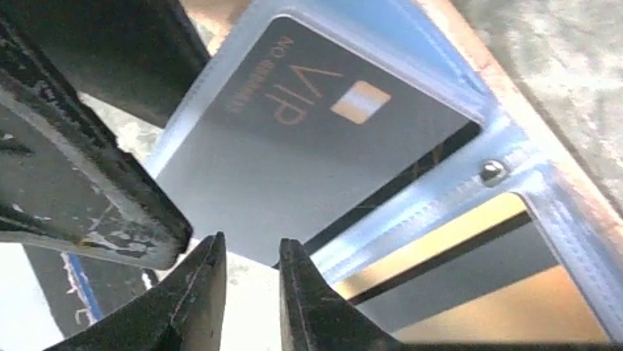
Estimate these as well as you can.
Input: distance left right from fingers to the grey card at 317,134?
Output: Right 1.6 centimeters.
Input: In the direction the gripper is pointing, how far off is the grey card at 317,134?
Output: About 1.1 centimeters.
